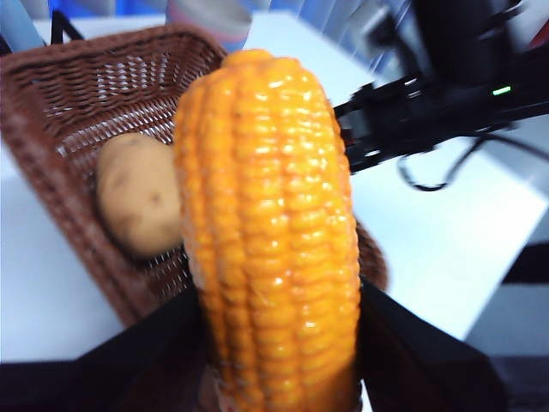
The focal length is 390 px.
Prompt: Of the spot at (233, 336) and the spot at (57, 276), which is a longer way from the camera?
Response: The spot at (57, 276) is the more distant one.

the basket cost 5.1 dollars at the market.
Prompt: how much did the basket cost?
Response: 5.1 dollars

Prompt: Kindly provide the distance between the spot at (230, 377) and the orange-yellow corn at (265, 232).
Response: About 1.6 in, straight-line.

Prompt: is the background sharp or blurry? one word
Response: blurry

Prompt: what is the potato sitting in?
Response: a brown woven basket

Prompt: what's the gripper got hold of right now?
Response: an ear of corn

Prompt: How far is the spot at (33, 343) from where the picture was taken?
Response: I'd estimate 13.6 in.

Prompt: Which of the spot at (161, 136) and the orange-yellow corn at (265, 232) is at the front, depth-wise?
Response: Pretty sure it's the orange-yellow corn at (265, 232).

